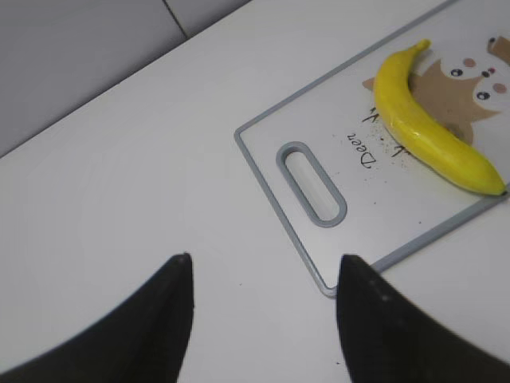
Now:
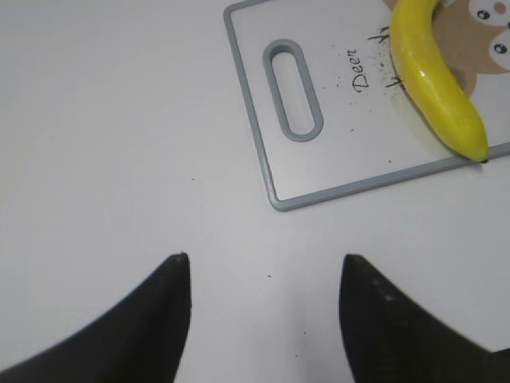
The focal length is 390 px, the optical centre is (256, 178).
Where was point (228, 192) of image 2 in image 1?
[279, 291]
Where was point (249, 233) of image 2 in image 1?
[309, 326]
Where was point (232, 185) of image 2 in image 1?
[280, 283]
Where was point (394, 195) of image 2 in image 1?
[436, 253]
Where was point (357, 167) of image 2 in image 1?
[390, 235]
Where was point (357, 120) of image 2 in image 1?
[376, 193]
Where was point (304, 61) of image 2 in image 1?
[313, 155]
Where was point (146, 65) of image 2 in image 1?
[180, 197]
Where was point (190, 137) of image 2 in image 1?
[232, 249]
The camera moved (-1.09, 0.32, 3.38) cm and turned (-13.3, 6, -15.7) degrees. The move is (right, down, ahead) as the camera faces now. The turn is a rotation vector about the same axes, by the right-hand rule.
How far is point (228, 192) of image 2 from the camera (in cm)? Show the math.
In image 1: (279, 291)
Lens distortion: small
Corrected for the turn = (279, 291) rotated by (13.3, -6, 15.7) degrees = (220, 195)
Parallax in x = 220 - 228 = -8 px, too small to triangulate
Estimated depth: about 36.5 cm
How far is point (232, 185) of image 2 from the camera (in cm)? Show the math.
In image 1: (280, 283)
Lens distortion: small
Corrected for the turn = (280, 283) rotated by (13.3, -6, 15.7) degrees = (223, 188)
Parallax in x = 223 - 232 = -9 px, too small to triangulate
Estimated depth: about 36.6 cm
